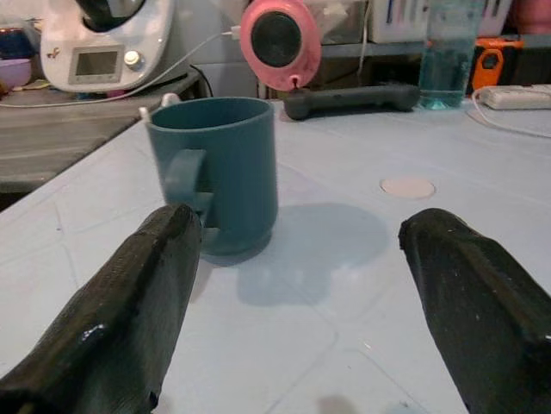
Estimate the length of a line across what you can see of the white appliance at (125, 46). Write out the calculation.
True size ~ 29.5 cm
Edges: (41, 46), (182, 46)
Size in pixels = 182 - 41 = 141 px
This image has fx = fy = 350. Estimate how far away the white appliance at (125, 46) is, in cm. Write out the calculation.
Distance = focal length * true size / size in pixels = 350 * 29.5 / 141 = 73.2 cm
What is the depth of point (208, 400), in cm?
14.7
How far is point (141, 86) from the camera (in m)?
0.714
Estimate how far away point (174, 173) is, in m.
0.171
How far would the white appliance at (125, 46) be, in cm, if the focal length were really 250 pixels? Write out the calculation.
Distance = focal length * true size / size in pixels = 250 * 29.5 / 141 = 52.3 cm
